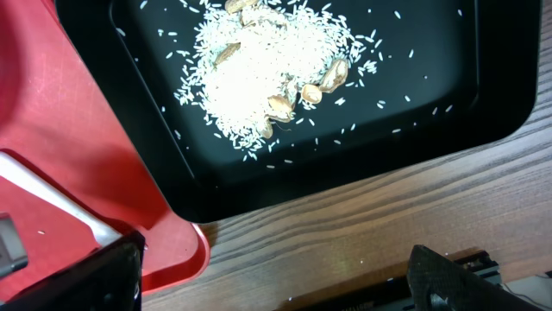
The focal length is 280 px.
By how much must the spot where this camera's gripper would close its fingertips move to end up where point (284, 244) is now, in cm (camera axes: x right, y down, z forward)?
(1.1, 5.7, 19.2)

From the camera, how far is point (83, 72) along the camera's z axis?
21.5cm

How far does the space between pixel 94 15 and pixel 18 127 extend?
128 mm

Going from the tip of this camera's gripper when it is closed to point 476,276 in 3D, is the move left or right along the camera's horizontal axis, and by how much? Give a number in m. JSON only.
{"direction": "right", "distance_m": 0.052}

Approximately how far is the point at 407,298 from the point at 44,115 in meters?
0.379

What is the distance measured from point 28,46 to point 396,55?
274 millimetres

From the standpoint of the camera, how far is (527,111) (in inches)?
7.22

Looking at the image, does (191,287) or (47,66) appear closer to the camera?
(47,66)

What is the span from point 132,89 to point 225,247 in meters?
0.175

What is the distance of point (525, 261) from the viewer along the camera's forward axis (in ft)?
0.967

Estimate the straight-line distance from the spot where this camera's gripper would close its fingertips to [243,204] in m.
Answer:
0.143

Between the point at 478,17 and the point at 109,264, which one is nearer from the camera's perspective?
the point at 109,264

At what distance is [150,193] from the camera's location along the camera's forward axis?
0.261m

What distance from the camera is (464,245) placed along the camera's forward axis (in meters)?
0.287

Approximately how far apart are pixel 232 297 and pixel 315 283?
9.7cm

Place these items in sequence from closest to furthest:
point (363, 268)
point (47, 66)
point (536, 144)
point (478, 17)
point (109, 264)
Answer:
point (109, 264)
point (478, 17)
point (47, 66)
point (536, 144)
point (363, 268)

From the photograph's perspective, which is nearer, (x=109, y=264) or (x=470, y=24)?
(x=109, y=264)

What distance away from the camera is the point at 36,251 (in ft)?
0.961

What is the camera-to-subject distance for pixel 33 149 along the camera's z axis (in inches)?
9.56

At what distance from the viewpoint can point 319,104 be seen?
22.3 cm

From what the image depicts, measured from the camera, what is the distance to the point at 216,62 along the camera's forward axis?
7.94 inches

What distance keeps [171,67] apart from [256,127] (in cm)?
8.0

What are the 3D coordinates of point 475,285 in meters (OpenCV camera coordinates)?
(0.048, 0.031, 0.066)

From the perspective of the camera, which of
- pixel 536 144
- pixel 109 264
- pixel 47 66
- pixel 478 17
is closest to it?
pixel 109 264

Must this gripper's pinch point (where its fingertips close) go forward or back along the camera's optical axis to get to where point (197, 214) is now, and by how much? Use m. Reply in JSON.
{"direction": "forward", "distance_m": 0.138}

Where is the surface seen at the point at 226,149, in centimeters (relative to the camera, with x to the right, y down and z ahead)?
(-4.0, -0.4, 24.1)

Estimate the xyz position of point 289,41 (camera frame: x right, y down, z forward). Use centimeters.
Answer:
(1.1, -8.1, 19.9)
